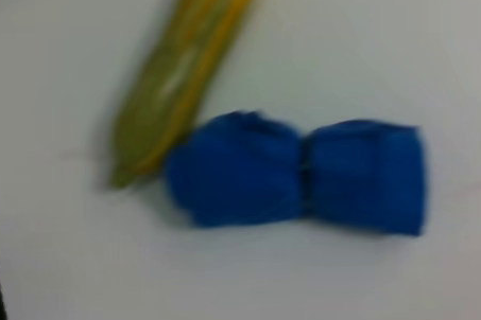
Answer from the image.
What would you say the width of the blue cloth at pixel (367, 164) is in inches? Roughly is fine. Probably around 3 in.
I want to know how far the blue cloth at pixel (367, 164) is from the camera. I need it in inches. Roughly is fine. 15 in.
